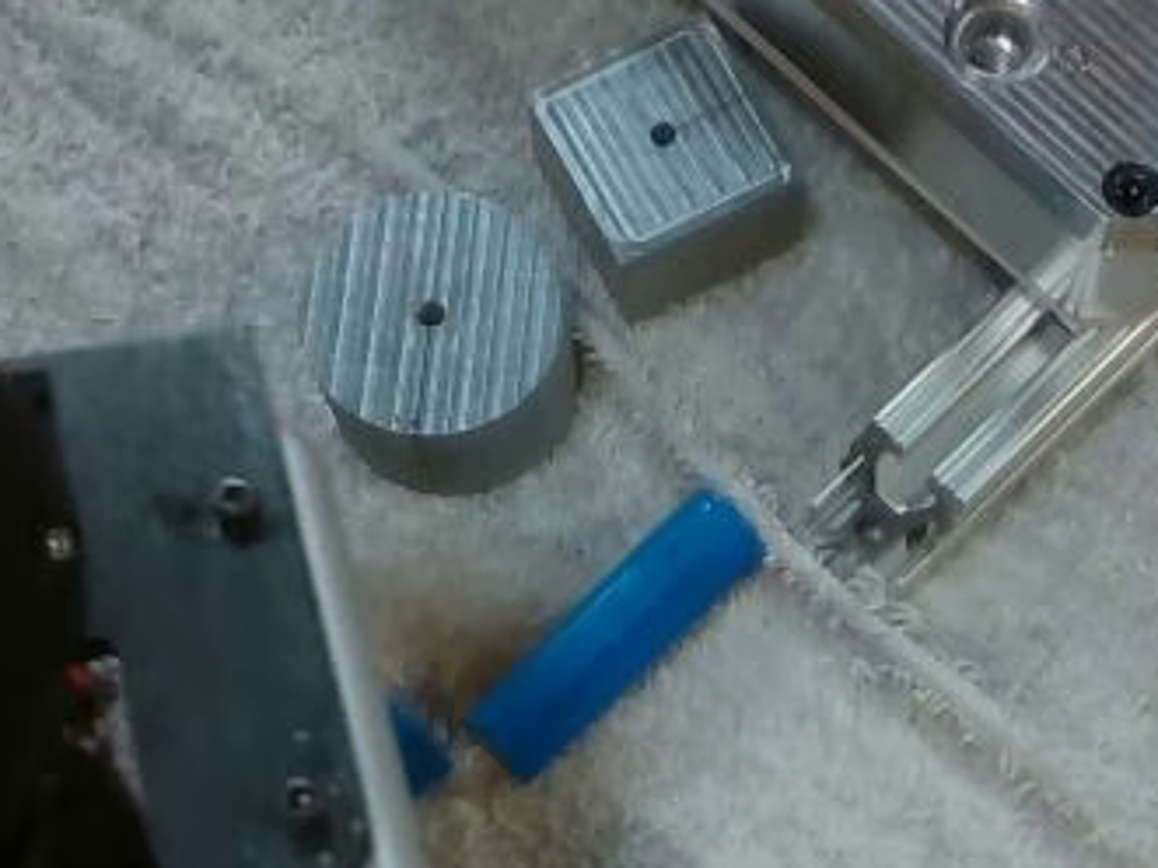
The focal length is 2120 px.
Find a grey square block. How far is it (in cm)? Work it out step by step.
Position in the image: (669, 173)
Endpoints: (612, 56), (723, 278)
Apparent size = √((723 − 612)² + (278 − 56)²) = 248 px
Actual size ≈ 4.6 cm
Distance = focal length × actual size / apparent size = 2120 × 4.6 / 248 = 39.3 cm
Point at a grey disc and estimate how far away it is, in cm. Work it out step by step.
Position in the image: (435, 323)
Endpoints: (440, 194), (440, 491)
Apparent size = 491 − 194 = 297 px
Actual size ≈ 5.5 cm
Distance = focal length × actual size / apparent size = 2120 × 5.5 / 297 = 39.3 cm
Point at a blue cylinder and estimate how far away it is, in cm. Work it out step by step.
Position in the image: (687, 568)
Endpoints: (491, 754), (742, 515)
Apparent size = √((742 − 491)² + (754 − 515)²) = 347 px
Actual size ≈ 6.5 cm
Distance = focal length × actual size / apparent size = 2120 × 6.5 / 347 = 39.7 cm
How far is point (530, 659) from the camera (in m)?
0.394
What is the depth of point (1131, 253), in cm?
37.5
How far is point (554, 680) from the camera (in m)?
0.391
